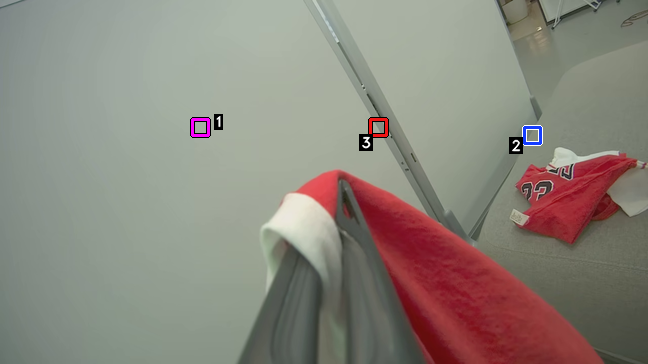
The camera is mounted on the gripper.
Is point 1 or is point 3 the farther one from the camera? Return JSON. {"answer": "point 3"}
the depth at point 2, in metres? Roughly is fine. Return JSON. {"answer_m": 0.77}
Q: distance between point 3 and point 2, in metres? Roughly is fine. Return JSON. {"answer_m": 0.51}
